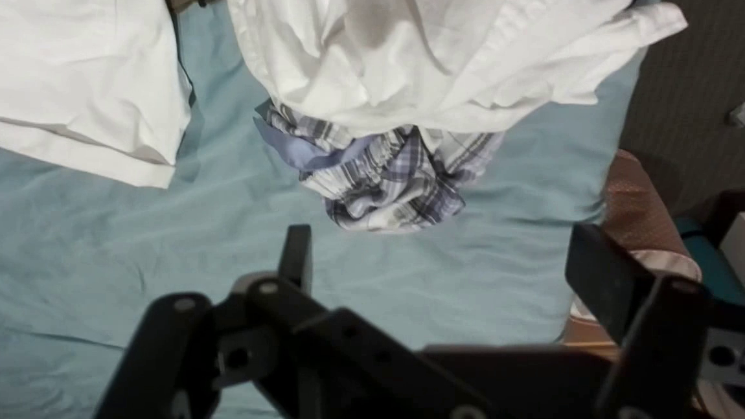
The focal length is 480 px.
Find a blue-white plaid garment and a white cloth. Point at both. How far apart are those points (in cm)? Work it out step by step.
Blue-white plaid garment: at (390, 191), depth ≈ 45.2 cm
White cloth: at (387, 45), depth ≈ 33.6 cm
Gap across the image ≈ 10.2 cm
Depth gap = 45.2 - 33.6 = 11.6 cm
Total distance = √(gap across the image² + depth gap²) = √(10.2² + 11.6²) = 15.4 cm
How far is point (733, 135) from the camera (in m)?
1.485
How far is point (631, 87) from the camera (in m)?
0.502
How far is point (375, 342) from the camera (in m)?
0.089
